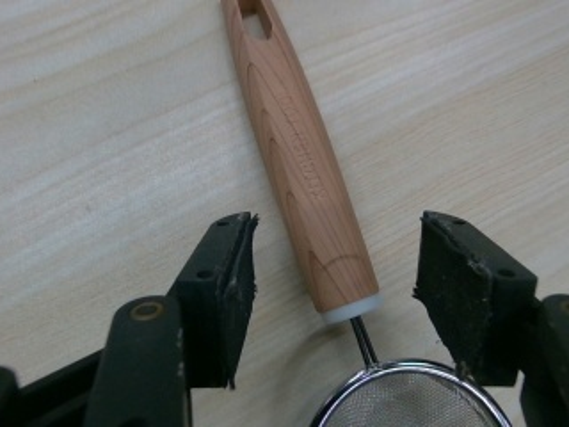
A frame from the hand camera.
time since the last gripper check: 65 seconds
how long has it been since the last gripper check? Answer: it's been 65 seconds since the last gripper check.
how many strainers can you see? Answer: just one
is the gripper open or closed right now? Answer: the gripper is open.
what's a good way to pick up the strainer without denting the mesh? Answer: grip it by the handle
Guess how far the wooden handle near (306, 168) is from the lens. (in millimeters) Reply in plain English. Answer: The depth is 119 mm.
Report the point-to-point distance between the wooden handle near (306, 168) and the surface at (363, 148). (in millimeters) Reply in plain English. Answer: Roughly 36 mm in a straight line.
